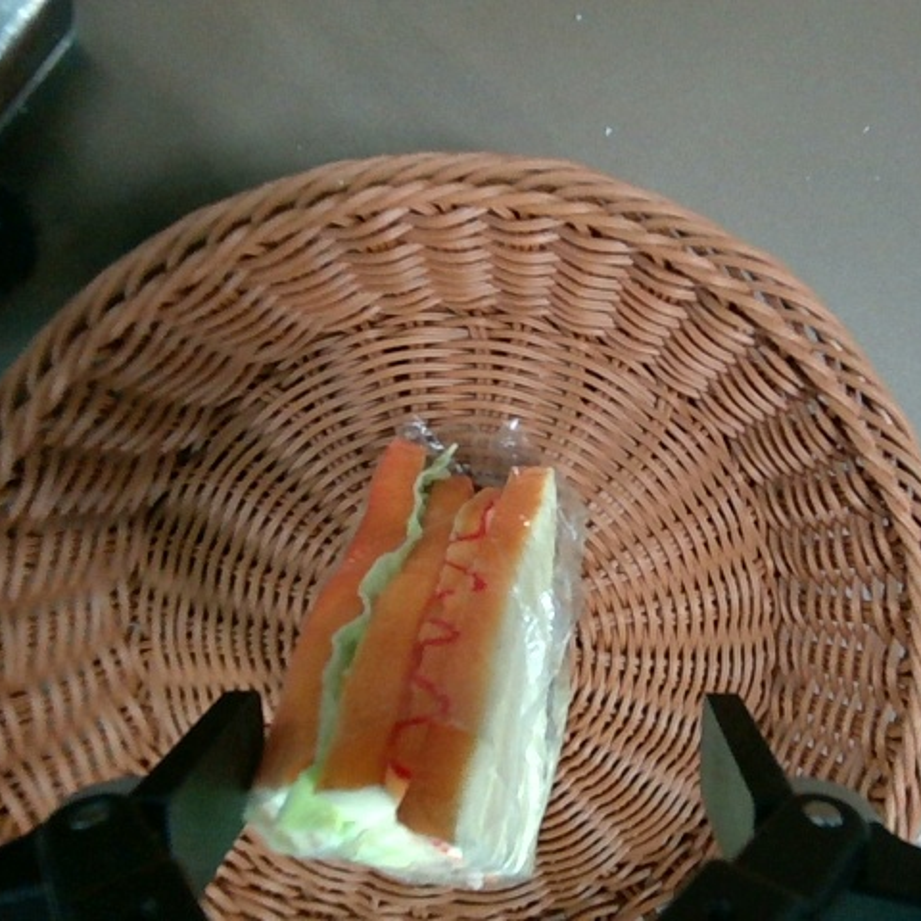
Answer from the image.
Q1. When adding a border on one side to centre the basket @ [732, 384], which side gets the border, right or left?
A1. Right

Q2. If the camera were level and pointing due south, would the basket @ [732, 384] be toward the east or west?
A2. West

